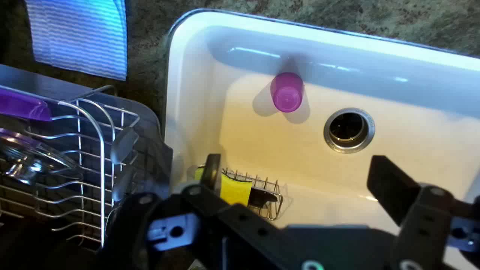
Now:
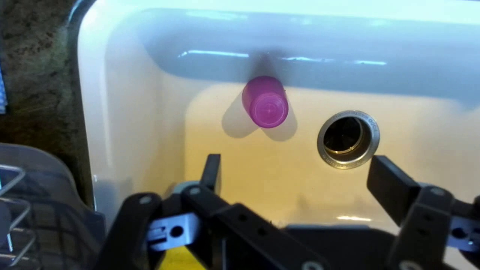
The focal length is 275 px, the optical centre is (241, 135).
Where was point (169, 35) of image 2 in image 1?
[224, 35]
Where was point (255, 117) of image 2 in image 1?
[277, 103]
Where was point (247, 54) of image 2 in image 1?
[279, 55]
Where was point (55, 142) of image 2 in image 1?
[149, 102]
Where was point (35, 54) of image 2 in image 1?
[147, 49]
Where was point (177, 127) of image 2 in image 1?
[220, 102]
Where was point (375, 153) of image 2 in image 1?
[369, 144]
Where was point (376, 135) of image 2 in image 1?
[372, 130]
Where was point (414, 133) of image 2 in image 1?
[404, 133]
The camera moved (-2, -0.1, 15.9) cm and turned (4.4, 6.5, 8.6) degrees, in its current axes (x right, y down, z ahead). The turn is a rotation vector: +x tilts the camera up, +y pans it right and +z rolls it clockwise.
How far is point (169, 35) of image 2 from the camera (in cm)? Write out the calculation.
Same point in image 1: (224, 35)
Lens distortion: small
Corrected for the turn = (224, 35) rotated by (-4.4, -6.5, -8.6) degrees = (180, 63)
Shift in y = 63 − 35 = 28 px
Pixels from centre = 63 − 135 = -72 px
Depth = (focal length × move down − pixels from centre × move ahead) ÷ shift = (275 × (-0.1) − (-72) × 15.9) ÷ 28 = (-27.5 − (-1144.8)) ÷ 28 = 1117.3 ÷ 28 = 39.9 cm
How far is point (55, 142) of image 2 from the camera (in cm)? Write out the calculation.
Same point in image 1: (149, 102)
Lens distortion: small
Corrected for the turn = (149, 102) rotated by (-4.4, -6.5, -8.6) degrees = (111, 139)
Shift in x = 111 − 55 = 56 px
Pixels from centre = 111 − 241 = -130 px
Depth = (focal length × move right − pixels from centre × move ahead) ÷ shift = (275 × (-2) − (-130) × 15.9) ÷ 56 = (-550 − (-2067)) ÷ 56 = 1517 ÷ 56 = 27.1 cm
